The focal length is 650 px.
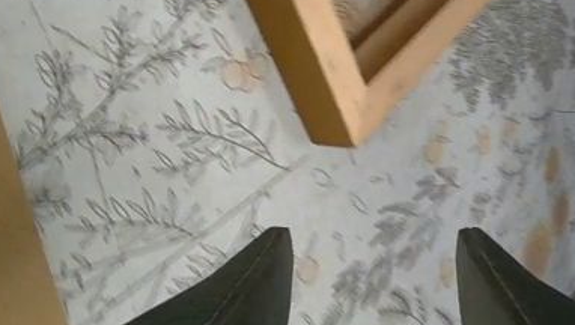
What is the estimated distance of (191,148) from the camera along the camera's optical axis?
0.195m

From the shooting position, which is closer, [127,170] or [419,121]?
[127,170]

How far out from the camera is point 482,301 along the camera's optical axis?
0.108 metres

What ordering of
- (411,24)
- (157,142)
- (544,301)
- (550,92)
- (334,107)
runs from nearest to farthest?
1. (544,301)
2. (157,142)
3. (334,107)
4. (411,24)
5. (550,92)

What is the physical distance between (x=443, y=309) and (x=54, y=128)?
0.681ft

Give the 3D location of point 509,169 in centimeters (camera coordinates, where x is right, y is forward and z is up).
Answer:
(12.3, 34.4, -0.4)

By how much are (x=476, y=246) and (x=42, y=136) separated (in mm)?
106

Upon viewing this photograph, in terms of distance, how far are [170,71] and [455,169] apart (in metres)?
0.164

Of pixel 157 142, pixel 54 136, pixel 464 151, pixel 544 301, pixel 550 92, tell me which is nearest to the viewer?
pixel 544 301

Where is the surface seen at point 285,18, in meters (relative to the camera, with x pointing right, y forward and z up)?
(0.000, 0.198, 0.044)

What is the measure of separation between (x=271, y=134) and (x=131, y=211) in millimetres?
54

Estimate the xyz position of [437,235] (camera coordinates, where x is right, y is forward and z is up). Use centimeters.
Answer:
(7.1, 29.7, -3.4)

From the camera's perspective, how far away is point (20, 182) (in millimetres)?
160

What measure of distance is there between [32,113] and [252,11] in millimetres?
74

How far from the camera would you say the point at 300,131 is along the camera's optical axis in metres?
0.226

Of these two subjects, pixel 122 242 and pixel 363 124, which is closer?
pixel 122 242

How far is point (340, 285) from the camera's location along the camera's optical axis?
25.0 cm

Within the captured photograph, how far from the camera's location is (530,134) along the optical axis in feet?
1.177

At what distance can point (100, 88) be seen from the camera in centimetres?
17.3

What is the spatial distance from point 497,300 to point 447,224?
0.694 ft

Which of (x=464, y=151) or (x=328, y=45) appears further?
(x=464, y=151)

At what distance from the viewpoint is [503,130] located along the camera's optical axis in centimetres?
33.3

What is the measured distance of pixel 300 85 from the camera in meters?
0.214
